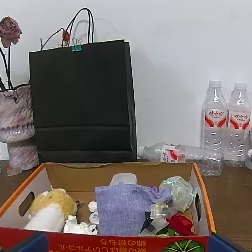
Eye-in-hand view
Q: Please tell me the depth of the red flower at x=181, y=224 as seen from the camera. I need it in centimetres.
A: I'd estimate 33.5 centimetres.
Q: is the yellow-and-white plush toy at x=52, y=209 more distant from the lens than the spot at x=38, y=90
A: no
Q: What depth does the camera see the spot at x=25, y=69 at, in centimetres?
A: About 70.5 centimetres from the camera.
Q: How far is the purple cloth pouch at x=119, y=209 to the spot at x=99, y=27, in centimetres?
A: Roughly 49.6 centimetres.
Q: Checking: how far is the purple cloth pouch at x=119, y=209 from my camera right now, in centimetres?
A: 35.0 centimetres.
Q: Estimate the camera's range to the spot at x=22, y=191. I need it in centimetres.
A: Depth: 42.0 centimetres.
